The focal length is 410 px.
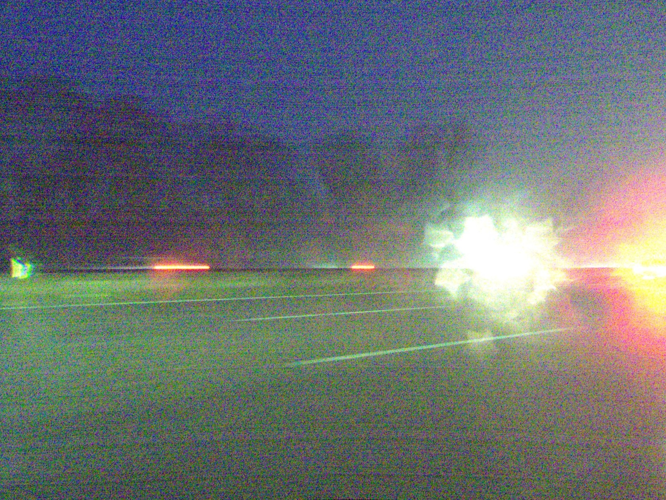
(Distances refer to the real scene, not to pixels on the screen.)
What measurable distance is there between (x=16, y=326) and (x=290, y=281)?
8.16 meters

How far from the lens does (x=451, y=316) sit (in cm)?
942

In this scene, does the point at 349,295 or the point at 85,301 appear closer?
the point at 85,301

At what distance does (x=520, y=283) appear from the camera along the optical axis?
20033mm

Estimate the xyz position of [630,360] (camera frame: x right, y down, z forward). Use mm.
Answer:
(4323, 1534, 5717)

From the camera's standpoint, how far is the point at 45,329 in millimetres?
7497

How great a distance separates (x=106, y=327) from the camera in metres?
7.72

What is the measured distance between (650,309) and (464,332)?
23.8 ft

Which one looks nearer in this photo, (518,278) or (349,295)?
(349,295)

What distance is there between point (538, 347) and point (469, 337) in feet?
3.76

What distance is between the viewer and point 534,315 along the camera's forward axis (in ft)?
31.3

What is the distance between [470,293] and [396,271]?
11.0ft

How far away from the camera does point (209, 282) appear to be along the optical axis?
1343 cm

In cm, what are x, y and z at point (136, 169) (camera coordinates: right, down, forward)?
(-2204, -869, 4746)

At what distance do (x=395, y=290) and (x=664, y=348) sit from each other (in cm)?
996

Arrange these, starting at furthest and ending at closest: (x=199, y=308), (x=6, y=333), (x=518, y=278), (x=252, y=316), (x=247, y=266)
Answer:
(x=518, y=278) → (x=247, y=266) → (x=199, y=308) → (x=252, y=316) → (x=6, y=333)

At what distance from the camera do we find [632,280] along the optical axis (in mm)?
20275

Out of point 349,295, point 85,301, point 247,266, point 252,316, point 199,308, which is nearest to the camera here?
point 252,316

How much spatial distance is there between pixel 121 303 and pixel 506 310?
10.0 meters

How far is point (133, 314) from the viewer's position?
9.26 meters

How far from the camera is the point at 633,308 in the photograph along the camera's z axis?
35.8 feet

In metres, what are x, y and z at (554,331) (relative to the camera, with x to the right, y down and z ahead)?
(4.30, 1.51, 7.72)

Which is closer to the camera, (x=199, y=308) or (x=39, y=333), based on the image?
(x=39, y=333)
